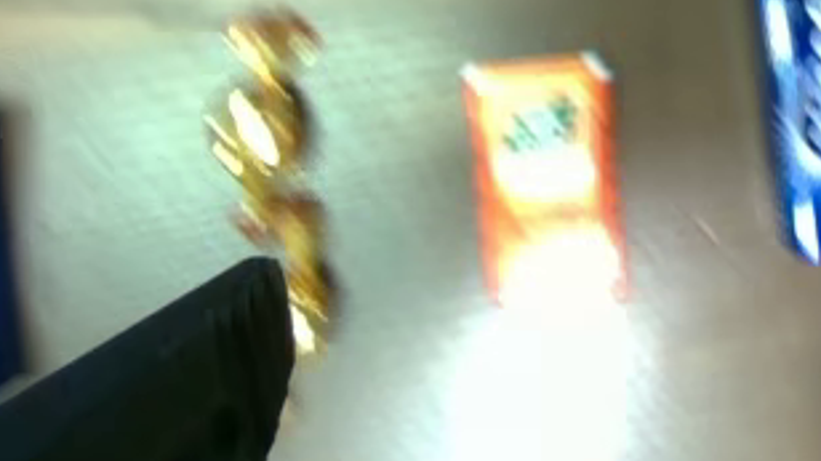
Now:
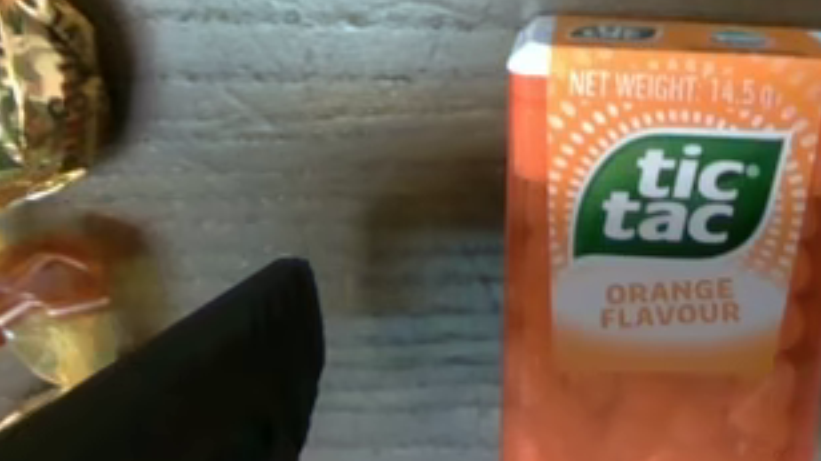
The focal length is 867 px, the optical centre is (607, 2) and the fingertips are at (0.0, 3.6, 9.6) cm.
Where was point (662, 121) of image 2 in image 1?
[529, 98]
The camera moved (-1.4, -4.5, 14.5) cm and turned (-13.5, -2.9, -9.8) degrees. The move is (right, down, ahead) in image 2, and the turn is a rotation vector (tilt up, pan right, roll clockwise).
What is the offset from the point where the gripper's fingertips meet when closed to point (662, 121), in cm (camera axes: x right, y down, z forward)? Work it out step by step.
Match in image 1: (529, 98)
Lens distortion: small
With the camera's turn undone = (529, 98) rotated by (13.5, 2.9, 9.8) degrees = (575, -117)
Shift in y = -117 − 121 = -238 px
Pixels from centre = -117 − 2 = -119 px
Depth = (focal length × move down − pixels from centre × move ahead) / shift = (867 × (-4.5) − (-119) × 14.5) / (-238) = (-3901.5 − (-1725.5)) / (-238) = -2176 / (-238) = 9.1 cm
Right of the camera = (x − centre x) × depth / focal length = (662 − 607) × 9.1 / 867 = 0.6 cm
Down from the camera = (y − centre y) × depth / focal length = (121 − 2) × 9.1 / 867 = 1.2 cm
Offset = (right, down, depth) − fingertips = (0.6, 1.2, 9.1) − (0.0, 3.6, 9.6) = (0.6, -2.4, -0.5) cm
Between the fingers? no
